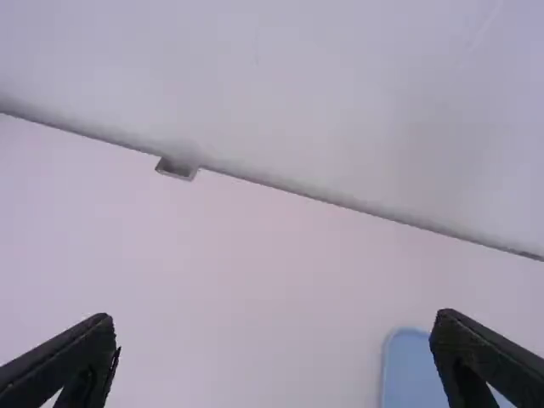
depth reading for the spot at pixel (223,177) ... 53.5 centimeters
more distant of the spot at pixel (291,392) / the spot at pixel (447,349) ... The spot at pixel (291,392)
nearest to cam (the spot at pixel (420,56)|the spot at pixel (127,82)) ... The spot at pixel (420,56)
